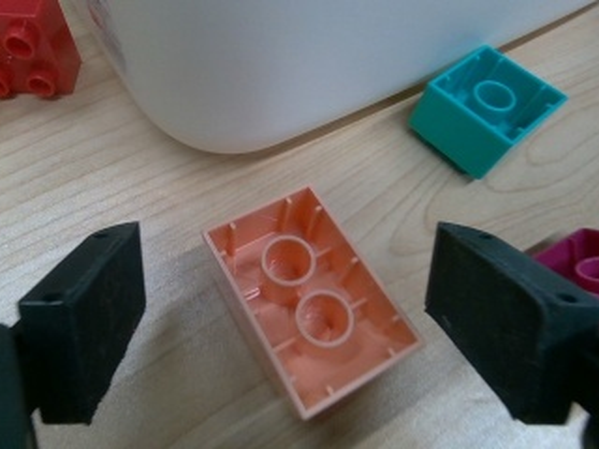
Input: depth of the teal brick at (x=485, y=103)
Report lengths in meters. Number only.
Output: 0.127
Input: What's the actual width across the teal brick at (x=485, y=103) in meters? Number only.
Output: 0.037
